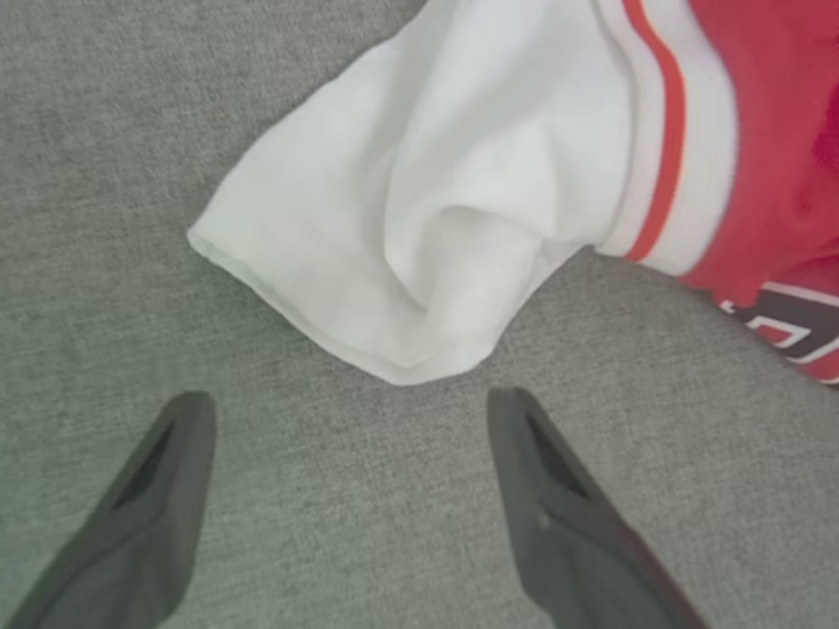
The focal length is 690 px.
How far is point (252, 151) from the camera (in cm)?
15.3
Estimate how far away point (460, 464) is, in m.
0.168
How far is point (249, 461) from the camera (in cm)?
15.9
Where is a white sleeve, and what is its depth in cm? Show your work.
Position in the image: (422, 192)
Opposite edges: (290, 321), (607, 36)
Apparent size = sqrt((607 - 290)^2 + (321 - 36)^2) = 426 px
Real size: about 8.9 cm
Depth = focal length * real size / apparent size = 690 * 8.9 / 426 = 14.4 cm
